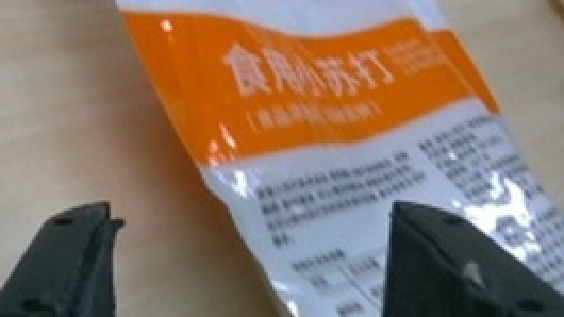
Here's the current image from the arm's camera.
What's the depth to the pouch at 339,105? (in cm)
18
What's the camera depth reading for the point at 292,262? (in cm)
14
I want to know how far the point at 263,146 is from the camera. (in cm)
15
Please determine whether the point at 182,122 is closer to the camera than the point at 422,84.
Yes.
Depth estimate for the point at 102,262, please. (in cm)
9
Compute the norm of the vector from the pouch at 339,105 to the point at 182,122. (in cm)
6
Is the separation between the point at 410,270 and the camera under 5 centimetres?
No.
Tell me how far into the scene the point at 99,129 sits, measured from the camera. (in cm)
15
